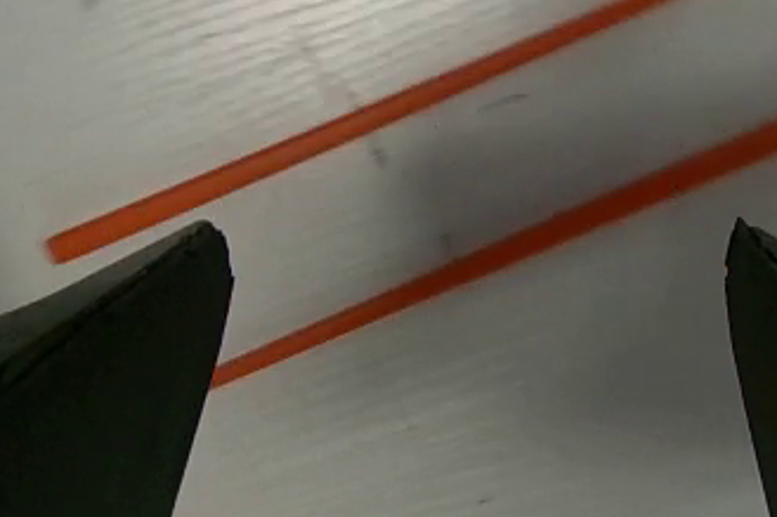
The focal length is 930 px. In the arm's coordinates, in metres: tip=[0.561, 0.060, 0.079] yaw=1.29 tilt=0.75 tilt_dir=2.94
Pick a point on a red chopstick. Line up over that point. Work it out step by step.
Red chopstick: at (119, 225)
Going straight down, the gripper lands at: (507, 181)
Gap right in the picture ~ -0.091 m
Gap up in the picture ~ -0.012 m
Picture right, in the arm's axes = (cos(yaw), sin(yaw)) = (cos(1.29), sin(1.29)) = (0.277, 0.961)
Picture up, in the arm's axes = (-sin(yaw), cos(yaw)) = (-0.961, 0.277)
Move = gap right * picture right + gap up * picture up = -0.091 * (0.277, 0.961) + (-0.012) * (-0.961, 0.277) = (-0.014, -0.091) m
Target = tip + move = (0.561, 0.060) + (-0.014, -0.091) = (0.547, -0.031) m
Length of the move = sqrt((-0.014)**2 + (-0.091)**2) = 0.092 m
Lined up already (within 0.02 m)? 0.092 >= 0.02, so no
